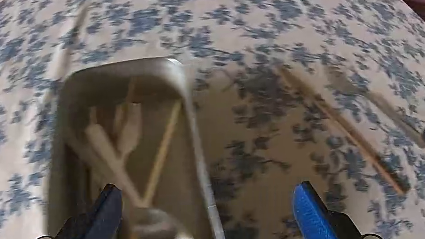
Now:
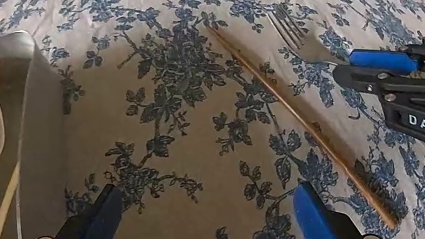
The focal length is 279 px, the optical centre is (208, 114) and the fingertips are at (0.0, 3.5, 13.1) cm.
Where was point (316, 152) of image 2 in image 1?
[352, 148]
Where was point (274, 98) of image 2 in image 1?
[326, 116]
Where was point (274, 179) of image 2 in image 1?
[330, 163]
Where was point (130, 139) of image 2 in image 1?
[241, 138]
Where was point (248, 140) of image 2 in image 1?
[313, 140]
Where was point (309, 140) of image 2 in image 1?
[348, 141]
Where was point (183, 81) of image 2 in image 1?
[270, 103]
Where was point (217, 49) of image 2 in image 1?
[287, 84]
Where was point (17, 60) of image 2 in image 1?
[153, 79]
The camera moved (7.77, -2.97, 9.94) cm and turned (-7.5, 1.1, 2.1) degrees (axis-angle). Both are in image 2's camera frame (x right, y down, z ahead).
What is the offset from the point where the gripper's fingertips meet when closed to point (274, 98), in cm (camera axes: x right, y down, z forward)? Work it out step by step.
Match in image 1: (326, 116)
Lens distortion: too large to triangulate
Estimated depth ~ 19.3 cm
Right of the camera = (x - centre x) * depth / focal length = (274 - 208) * 19.3 / 279 = 4.6 cm
Down from the camera = (y - centre y) * depth / focal length = (98 - 114) * 19.3 / 279 = -1.1 cm
Offset = (right, down, depth) - fingertips = (4.6, -1.1, 19.3) - (0.0, 3.5, 13.1) = (4.6, -4.6, 6.2) cm
If I closed now, would that point be between the fingertips? no
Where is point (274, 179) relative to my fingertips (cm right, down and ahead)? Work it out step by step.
Match in image 1: (330, 163)
Lens distortion: large, but it has little effect on this depth
Corrected for the turn = (330, 163) rotated by (7.5, -1.1, -2.1) degrees = (323, 121)
Shift in y = 121 - 179 = -58 px
Pixels from centre = 121 - 114 = 7 px
Depth = (focal length * move down - pixels from centre * move ahead) / shift = (279 * (-2.97) - 7 * 9.94) / (-58) = (-828.63 - 69.58) / (-58) = -898.21 / (-58) = 15.5 cm
Right of the camera ~ 3.8 cm
Down from the camera ~ 3.7 cm
Offset = (right, down, depth) - fingertips = (3.8, 3.7, 15.5) - (0.0, 3.5, 13.1) = (3.8, 0.2, 2.4) cm
If I closed now, would that point be between the fingertips? no
